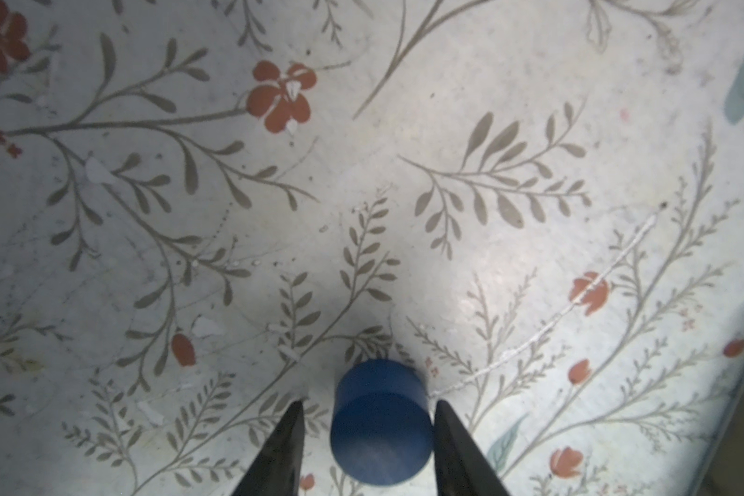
Edge to edge, how wide is the dark-blue short cylinder near x=381, y=431?
~2.8cm
